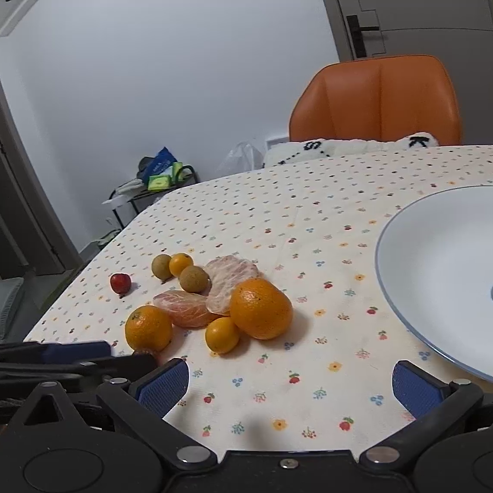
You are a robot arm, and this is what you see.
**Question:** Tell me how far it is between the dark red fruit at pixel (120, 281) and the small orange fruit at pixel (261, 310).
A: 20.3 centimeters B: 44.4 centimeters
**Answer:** A: 20.3 centimeters

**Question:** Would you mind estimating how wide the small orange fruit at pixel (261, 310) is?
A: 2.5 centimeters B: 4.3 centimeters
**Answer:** B: 4.3 centimeters

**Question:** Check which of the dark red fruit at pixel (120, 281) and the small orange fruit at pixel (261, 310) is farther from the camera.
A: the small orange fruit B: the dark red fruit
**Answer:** B: the dark red fruit

